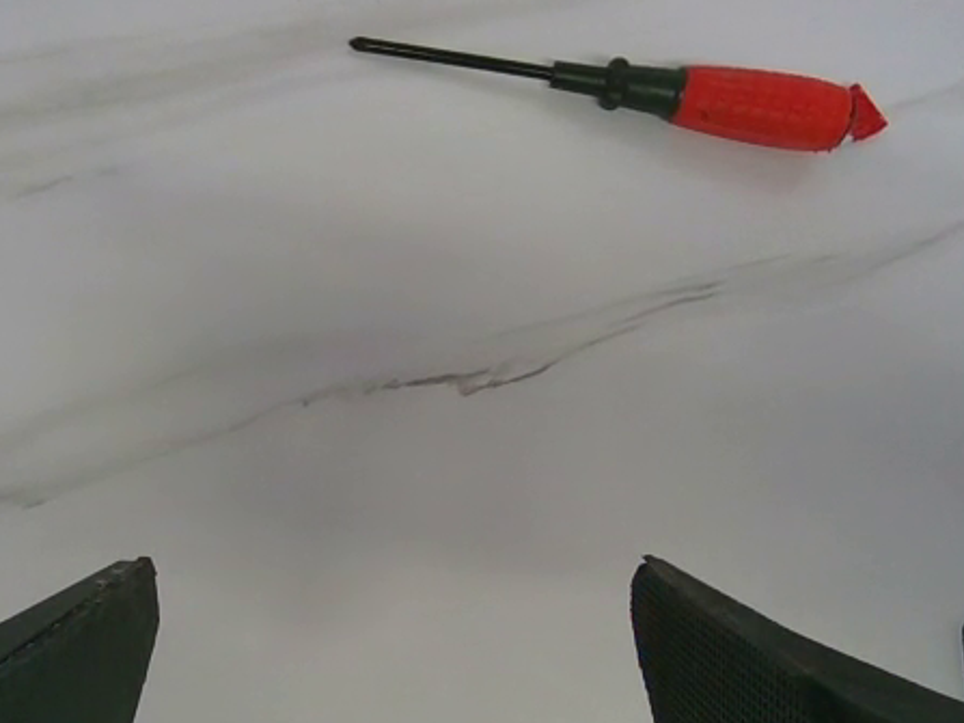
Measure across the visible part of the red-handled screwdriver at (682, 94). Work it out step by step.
Real span ~ 18.6 cm
Edges: (353, 41), (883, 127)
Span in pixels = sqrt((883 - 353)**2 + (127 - 41)**2) = 537 px
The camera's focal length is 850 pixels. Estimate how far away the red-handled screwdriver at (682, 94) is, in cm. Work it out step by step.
Distance from the camera = focal length * real span / span in pixels = 850 * 18.6 / 537 = 29.4 cm
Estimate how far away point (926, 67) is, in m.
0.303
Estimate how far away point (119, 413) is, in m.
0.252
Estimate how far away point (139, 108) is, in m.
0.273
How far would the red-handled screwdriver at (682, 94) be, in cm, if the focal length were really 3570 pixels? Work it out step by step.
Distance from the camera = focal length * real span / span in pixels = 3570 * 18.6 / 537 = 123.7 cm
